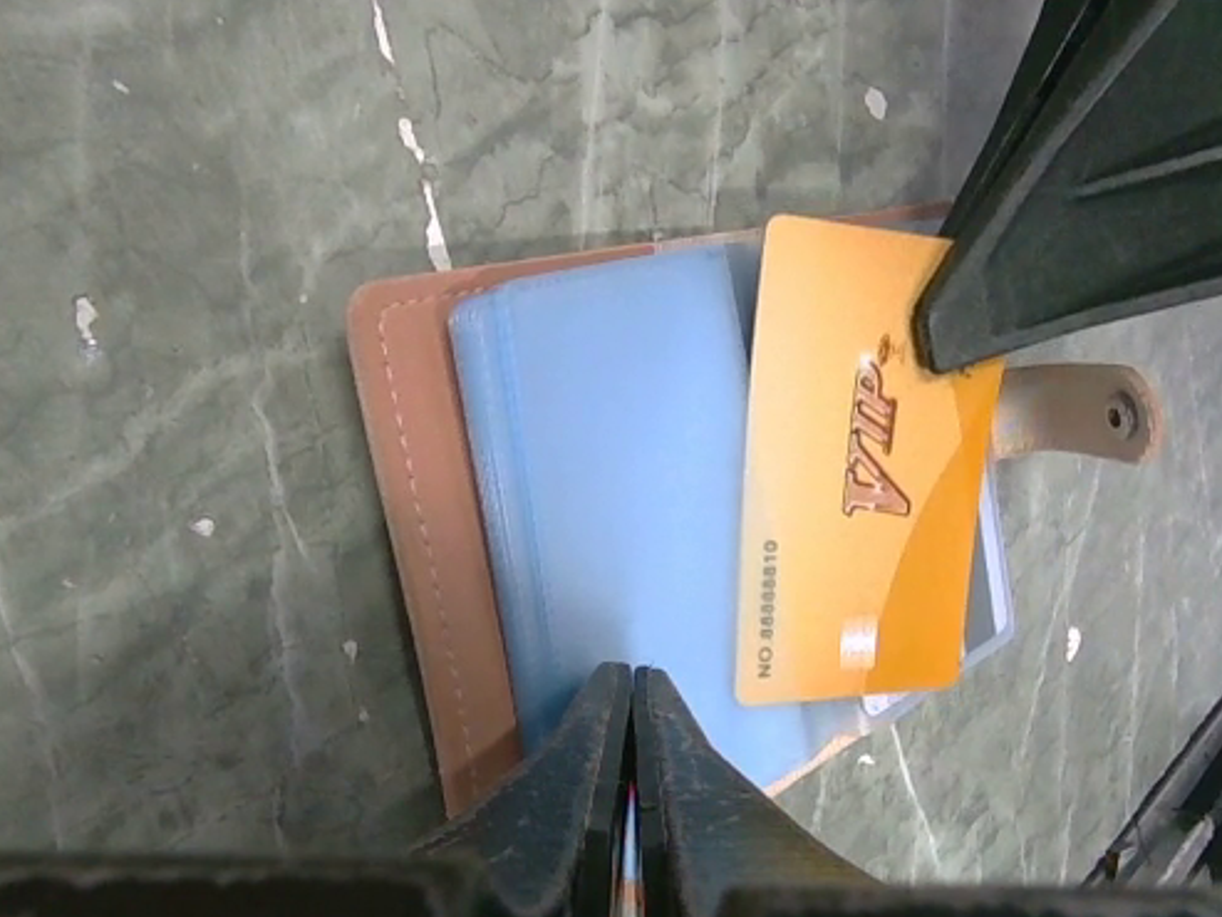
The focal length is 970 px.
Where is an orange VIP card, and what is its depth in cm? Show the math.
Location: (866, 444)
Opposite edges: (854, 695), (887, 230)
Span in pixels = √((887 - 854)² + (695 - 230)²) = 466 px
Real span ≈ 8.5 cm
Distance = focal length · real span / span in pixels = 970 · 8.5 / 466 = 17.7 cm
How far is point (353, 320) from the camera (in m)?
0.121
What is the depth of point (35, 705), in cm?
10.6
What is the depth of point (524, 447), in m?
0.134
